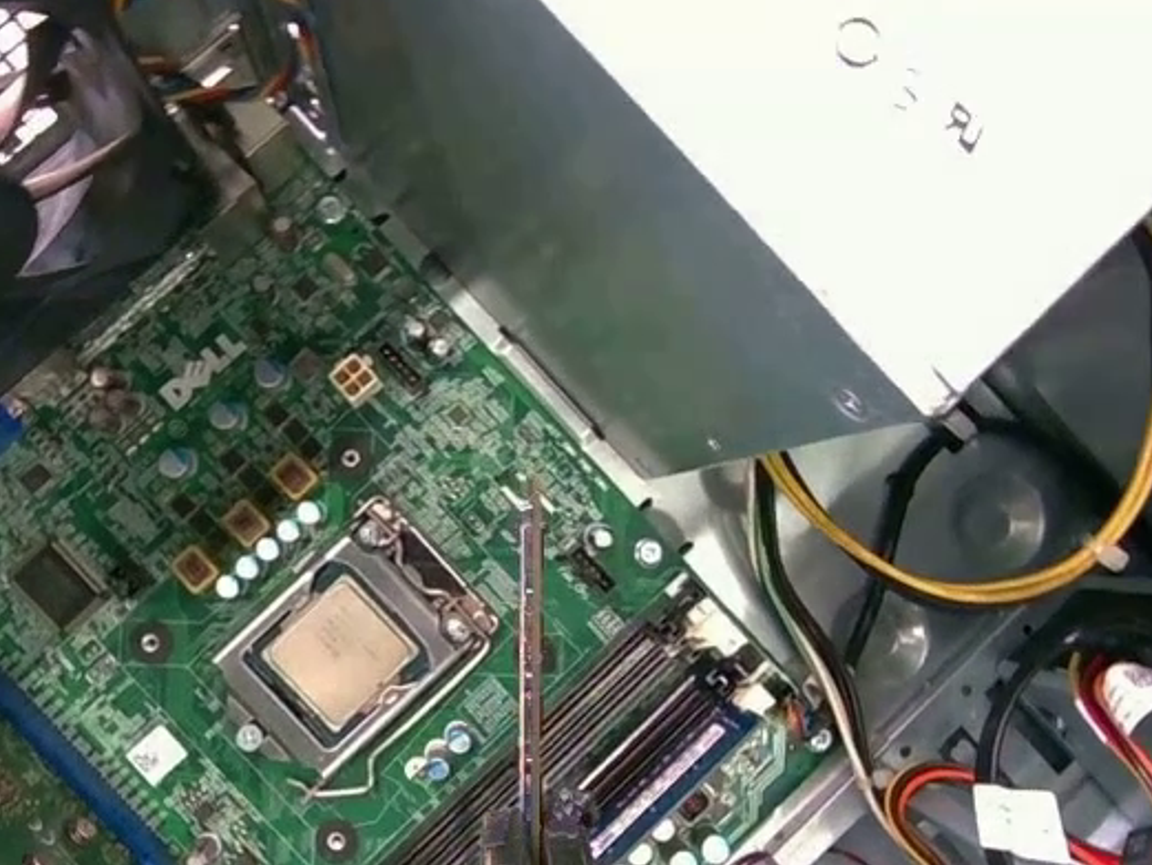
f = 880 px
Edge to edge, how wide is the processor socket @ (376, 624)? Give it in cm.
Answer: 4.6 centimetres.
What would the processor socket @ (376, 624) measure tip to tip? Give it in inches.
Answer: 2.7 inches.
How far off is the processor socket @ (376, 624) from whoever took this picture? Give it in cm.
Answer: 24.0 centimetres.
